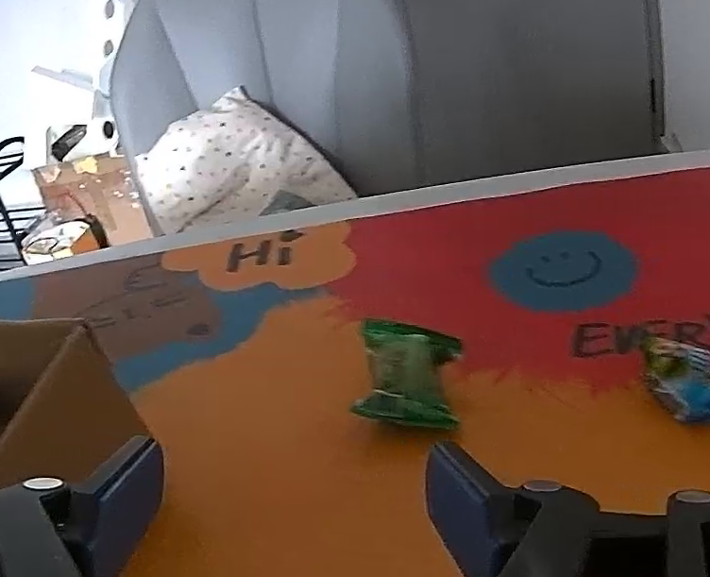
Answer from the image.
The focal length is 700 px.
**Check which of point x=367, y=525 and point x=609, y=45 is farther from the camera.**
point x=609, y=45

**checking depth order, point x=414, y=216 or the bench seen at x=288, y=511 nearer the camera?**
bench seen at x=288, y=511

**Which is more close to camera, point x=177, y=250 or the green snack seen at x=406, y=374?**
green snack seen at x=406, y=374

